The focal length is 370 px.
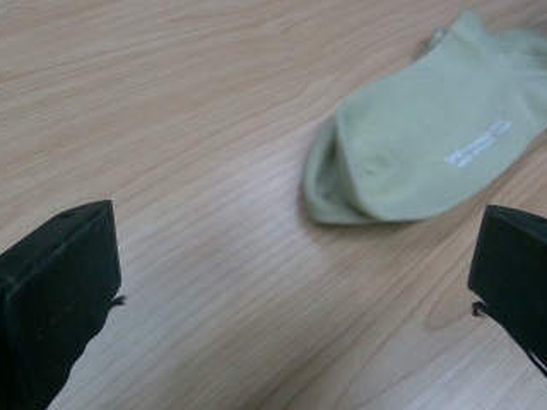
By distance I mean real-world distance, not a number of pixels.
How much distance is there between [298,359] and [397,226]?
0.240 feet

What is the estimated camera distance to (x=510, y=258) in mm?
82

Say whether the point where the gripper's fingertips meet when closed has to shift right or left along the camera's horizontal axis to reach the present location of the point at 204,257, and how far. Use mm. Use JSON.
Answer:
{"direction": "left", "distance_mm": 34}

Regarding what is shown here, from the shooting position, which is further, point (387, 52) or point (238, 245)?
point (387, 52)

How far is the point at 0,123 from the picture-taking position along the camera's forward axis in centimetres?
17.7

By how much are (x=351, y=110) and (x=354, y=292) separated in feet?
0.28

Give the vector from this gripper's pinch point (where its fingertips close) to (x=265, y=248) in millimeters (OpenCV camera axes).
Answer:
(-9, 11, 41)

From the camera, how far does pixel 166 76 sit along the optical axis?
0.679ft

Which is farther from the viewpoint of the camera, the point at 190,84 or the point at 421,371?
the point at 190,84

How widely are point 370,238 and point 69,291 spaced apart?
124 mm

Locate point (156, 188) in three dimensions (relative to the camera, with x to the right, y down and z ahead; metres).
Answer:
(-0.053, -0.007, 0.165)

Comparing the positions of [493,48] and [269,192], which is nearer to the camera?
[269,192]

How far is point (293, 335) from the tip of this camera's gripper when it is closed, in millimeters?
47

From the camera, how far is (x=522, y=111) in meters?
0.20

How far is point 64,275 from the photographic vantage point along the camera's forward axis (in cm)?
6.6

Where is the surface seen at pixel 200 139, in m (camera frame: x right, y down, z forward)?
(-0.036, -0.033, 0.184)

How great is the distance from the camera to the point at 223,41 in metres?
0.23

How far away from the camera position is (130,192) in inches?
6.43

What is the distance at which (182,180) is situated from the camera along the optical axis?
169 mm

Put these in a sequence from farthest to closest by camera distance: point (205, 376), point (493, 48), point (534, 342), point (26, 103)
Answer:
1. point (493, 48)
2. point (26, 103)
3. point (205, 376)
4. point (534, 342)

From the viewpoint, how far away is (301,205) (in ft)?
0.55

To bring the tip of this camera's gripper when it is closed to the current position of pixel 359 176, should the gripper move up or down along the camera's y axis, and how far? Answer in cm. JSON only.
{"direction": "up", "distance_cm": 2.0}

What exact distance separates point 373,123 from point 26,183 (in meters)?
0.16

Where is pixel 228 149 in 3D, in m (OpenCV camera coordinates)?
(-0.022, -0.027, 0.182)

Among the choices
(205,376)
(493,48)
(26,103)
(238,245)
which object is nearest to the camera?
(205,376)

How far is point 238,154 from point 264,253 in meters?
0.05

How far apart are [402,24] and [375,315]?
0.21m
